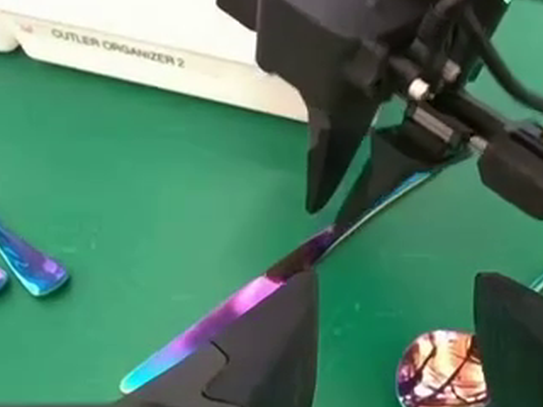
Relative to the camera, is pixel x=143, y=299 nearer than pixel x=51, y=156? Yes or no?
yes
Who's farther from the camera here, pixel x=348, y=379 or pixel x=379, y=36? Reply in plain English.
Seen from the camera, of pixel x=348, y=379 and pixel x=379, y=36 the further one is pixel x=348, y=379.
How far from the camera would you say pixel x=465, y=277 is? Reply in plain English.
Pixel x=465, y=277 is at a depth of 30.2 centimetres.
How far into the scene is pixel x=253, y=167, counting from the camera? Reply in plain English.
The camera is separated from pixel x=253, y=167 by 36.1 centimetres.
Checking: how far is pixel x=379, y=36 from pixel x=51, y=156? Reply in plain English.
Straight-line distance, pixel x=379, y=36 to pixel x=51, y=156: 25.2 centimetres.
